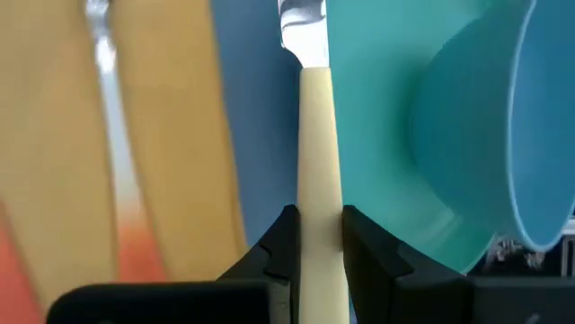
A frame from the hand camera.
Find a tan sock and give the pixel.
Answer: Not visible.
Point to a plate, then give the depth in centimetres.
Answer: (377, 135), 20.1 cm
